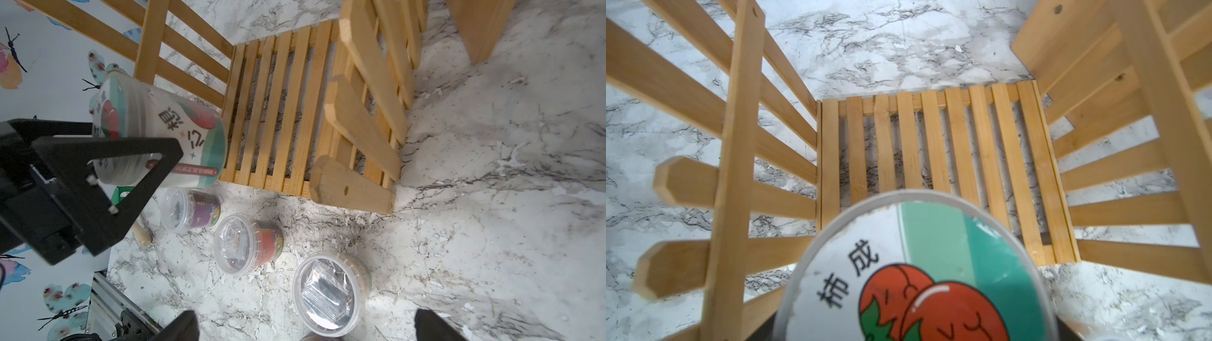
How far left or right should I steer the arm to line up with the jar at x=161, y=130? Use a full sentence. In the left-right direction, the jar at x=161, y=130 is displaced from the claw by 0.112 m left.
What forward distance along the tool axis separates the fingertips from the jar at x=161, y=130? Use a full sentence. The along-axis distance from the fingertips to the jar at x=161, y=130 works out to 0.118 m.
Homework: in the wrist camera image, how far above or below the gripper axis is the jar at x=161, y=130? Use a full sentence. On the wrist cam picture, the jar at x=161, y=130 is away from where the fingers aim, vertically, by 0.050 m up.
